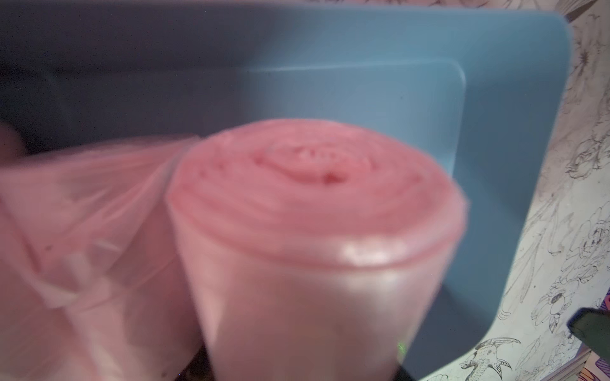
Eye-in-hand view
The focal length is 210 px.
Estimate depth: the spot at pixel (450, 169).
14.4 centimeters from the camera.
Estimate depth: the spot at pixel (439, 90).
12.0 centimeters from the camera.
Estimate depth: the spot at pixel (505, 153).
11.6 centimeters from the camera.
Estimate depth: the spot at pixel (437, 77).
11.7 centimeters from the camera.
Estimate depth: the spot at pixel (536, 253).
22.7 centimeters from the camera.
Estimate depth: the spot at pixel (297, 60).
8.8 centimeters from the camera.
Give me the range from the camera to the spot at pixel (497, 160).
The depth is 12.0 centimeters.
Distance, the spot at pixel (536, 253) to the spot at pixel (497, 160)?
That's roughly 19.6 centimeters.
